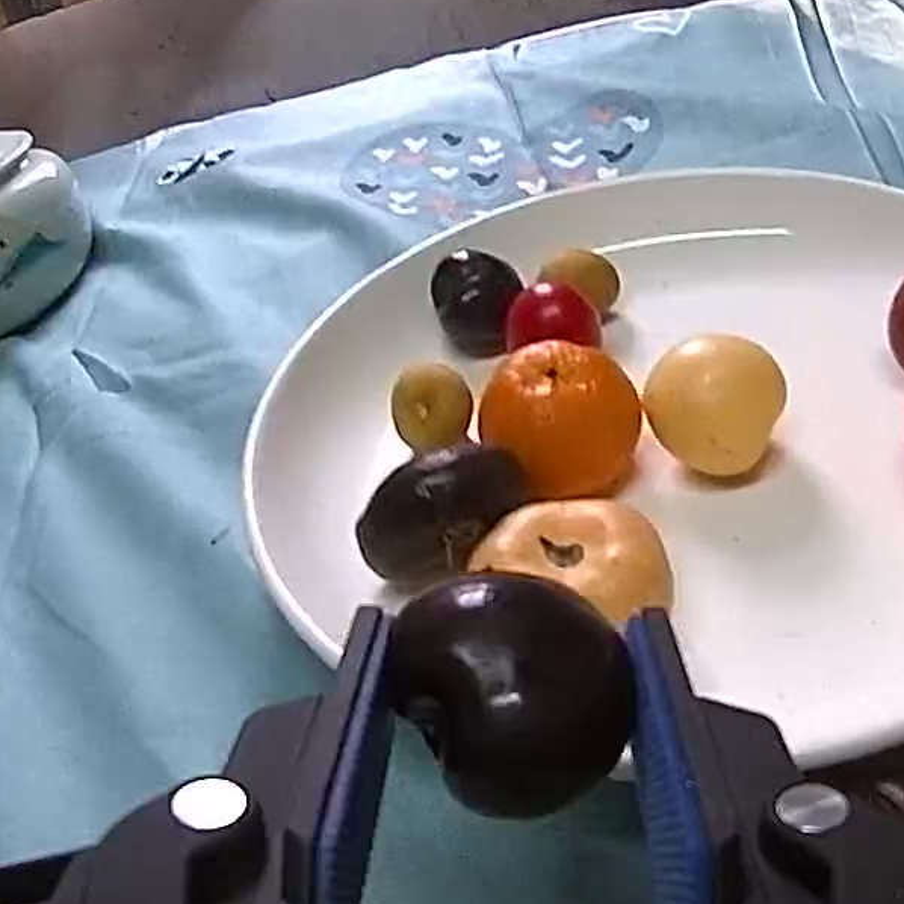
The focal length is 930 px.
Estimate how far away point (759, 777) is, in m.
0.09
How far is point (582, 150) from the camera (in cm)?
46.3
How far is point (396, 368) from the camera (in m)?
0.31
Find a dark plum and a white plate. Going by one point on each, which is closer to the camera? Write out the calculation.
Dark plum: pixel (516, 714), depth ≈ 10.2 cm
White plate: pixel (871, 631), depth ≈ 20.2 cm
Comparison: 10.2 < 20.2
Closer to the camera: dark plum
